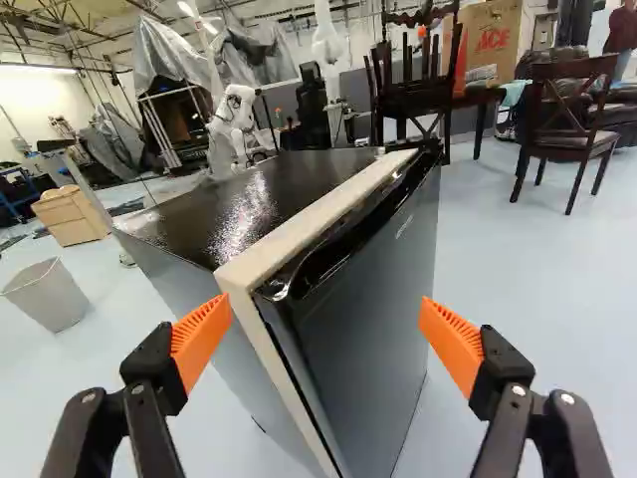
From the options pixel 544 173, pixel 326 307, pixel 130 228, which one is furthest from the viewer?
pixel 544 173

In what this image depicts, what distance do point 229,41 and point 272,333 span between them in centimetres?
398.0

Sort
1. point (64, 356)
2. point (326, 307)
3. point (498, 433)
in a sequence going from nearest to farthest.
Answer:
point (498, 433)
point (326, 307)
point (64, 356)

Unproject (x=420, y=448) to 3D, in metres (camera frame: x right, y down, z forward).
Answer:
(0.267, 0.588, 0.688)

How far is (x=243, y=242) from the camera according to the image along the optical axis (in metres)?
0.253

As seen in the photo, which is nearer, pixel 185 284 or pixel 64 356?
pixel 185 284

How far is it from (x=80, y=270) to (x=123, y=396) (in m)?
3.052

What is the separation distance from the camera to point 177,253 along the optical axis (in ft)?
0.853

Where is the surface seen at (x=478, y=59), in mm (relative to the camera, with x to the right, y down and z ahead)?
(1271, -1612, 1997)

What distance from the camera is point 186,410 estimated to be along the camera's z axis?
91.0cm

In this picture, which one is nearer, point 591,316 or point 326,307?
point 326,307

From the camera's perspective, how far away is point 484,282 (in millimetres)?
1191

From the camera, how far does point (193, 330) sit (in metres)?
0.134

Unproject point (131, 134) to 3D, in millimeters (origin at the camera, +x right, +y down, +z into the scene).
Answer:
(-5272, -3014, 6232)

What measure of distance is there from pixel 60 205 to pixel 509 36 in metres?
4.557

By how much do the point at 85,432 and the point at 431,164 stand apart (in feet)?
1.610

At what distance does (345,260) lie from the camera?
235 mm

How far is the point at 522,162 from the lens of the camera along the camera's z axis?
1.764m

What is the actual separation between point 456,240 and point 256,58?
3697mm

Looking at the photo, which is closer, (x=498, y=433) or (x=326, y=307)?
(x=498, y=433)

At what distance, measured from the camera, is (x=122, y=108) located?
6.544m

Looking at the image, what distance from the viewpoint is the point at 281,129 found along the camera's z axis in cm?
268.7

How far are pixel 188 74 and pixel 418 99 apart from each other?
415.9 cm
